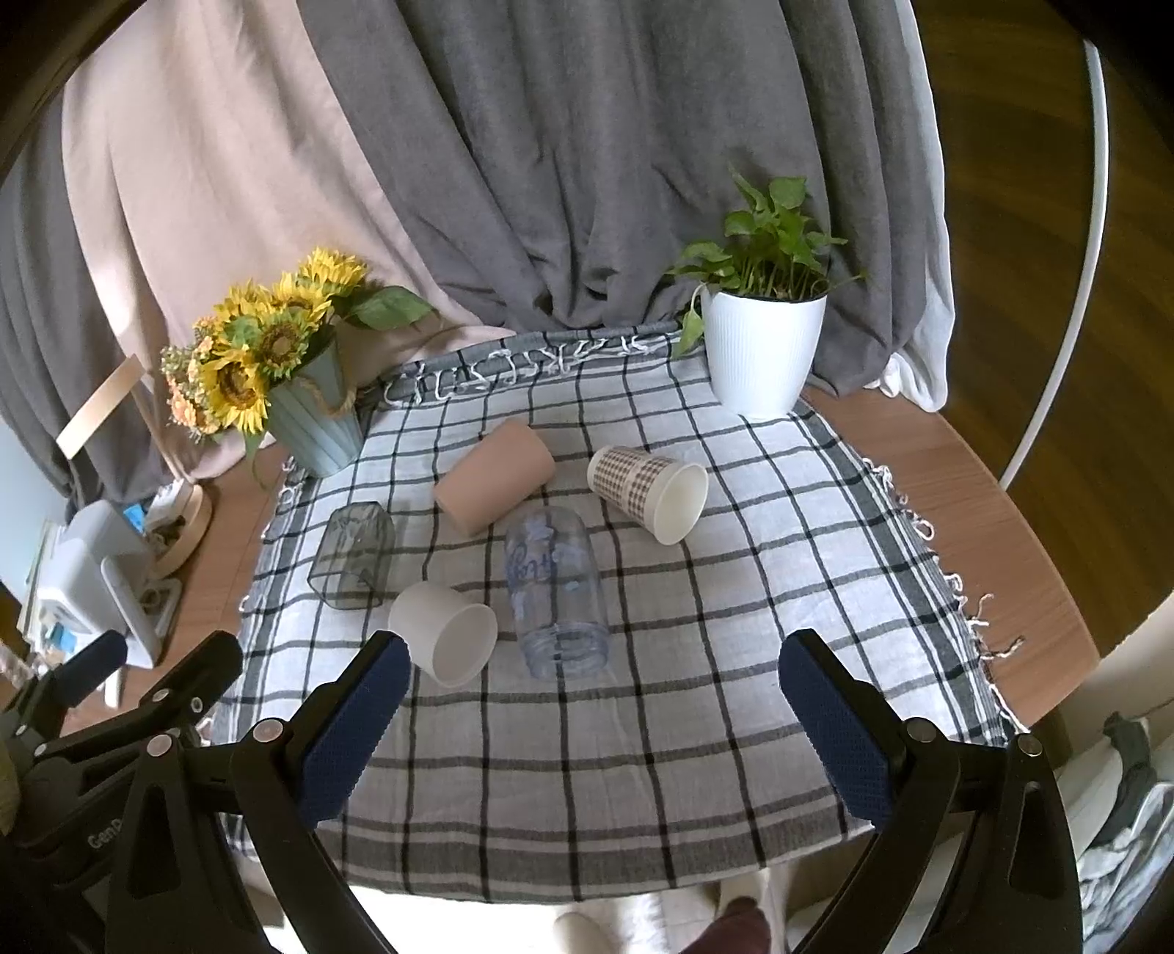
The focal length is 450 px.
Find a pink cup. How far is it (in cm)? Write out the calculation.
Position in the image: (493, 478)
Edges: (446, 515), (541, 439)
Apparent size = √((541 − 446)² + (515 − 439)²) = 122 px
Physical size ≈ 11.3 cm
Depth = focal length × physical size ÷ apparent size = 450 × 11.3 ÷ 122 = 41.7 cm
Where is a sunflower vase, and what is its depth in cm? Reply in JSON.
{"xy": [316, 422], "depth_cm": 47.2}
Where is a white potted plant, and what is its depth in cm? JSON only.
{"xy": [763, 344], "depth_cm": 42.1}
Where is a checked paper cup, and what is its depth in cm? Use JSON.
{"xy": [646, 487], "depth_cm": 36.7}
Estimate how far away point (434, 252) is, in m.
0.543
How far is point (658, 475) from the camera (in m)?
0.365
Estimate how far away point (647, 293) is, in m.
0.541
